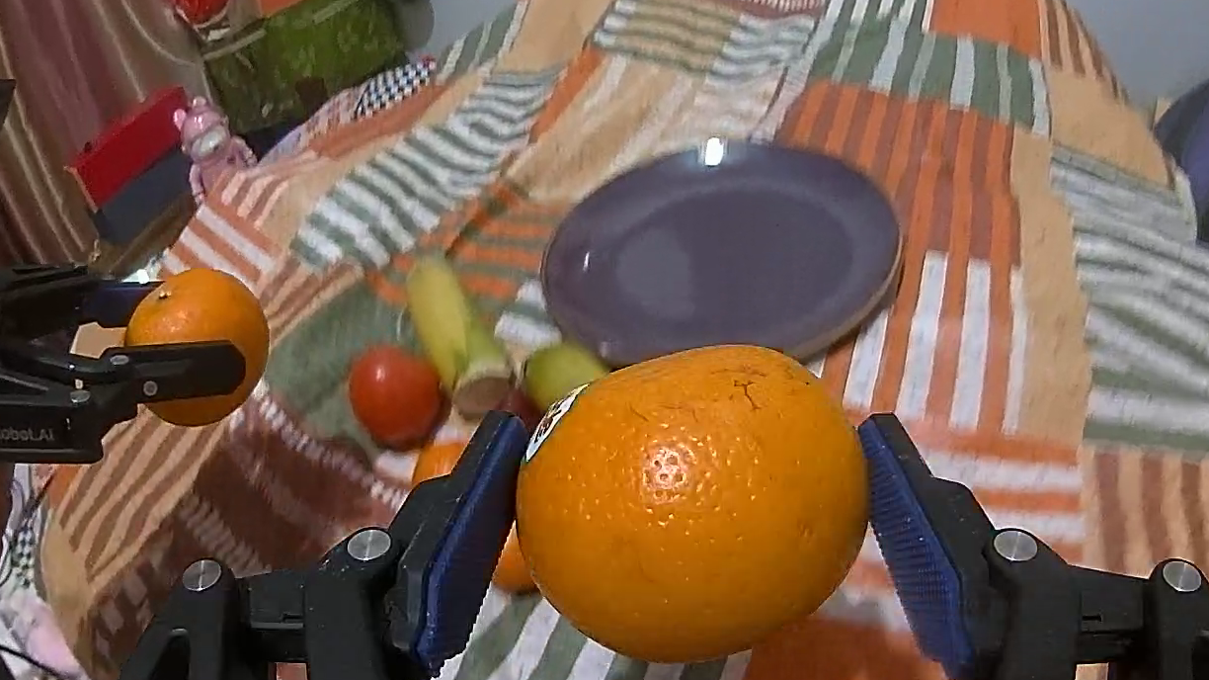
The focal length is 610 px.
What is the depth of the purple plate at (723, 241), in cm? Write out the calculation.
Physical size ≈ 19.6 cm
Edges: (544, 256), (900, 243)
Size in the image = √((900 − 544)² + (256 − 243)²) = 356 px
Depth = focal length × physical size / size in the image = 610 × 19.6 / 356 = 33.6 cm
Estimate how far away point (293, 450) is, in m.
0.257
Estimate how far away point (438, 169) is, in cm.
48.3
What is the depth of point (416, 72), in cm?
92.1
